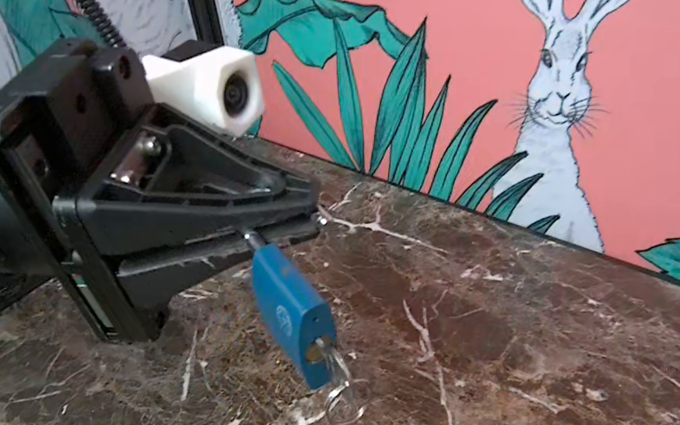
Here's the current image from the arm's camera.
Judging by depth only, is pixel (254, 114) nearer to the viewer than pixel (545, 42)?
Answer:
yep
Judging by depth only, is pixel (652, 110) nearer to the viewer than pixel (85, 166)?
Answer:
nope
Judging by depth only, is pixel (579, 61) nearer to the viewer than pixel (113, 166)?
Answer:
nope
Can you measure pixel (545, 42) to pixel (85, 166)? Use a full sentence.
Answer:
The segment joining pixel (545, 42) and pixel (85, 166) has a length of 48.9 centimeters.
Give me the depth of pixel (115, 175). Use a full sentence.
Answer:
Pixel (115, 175) lies at roughly 19.2 centimeters from the camera.
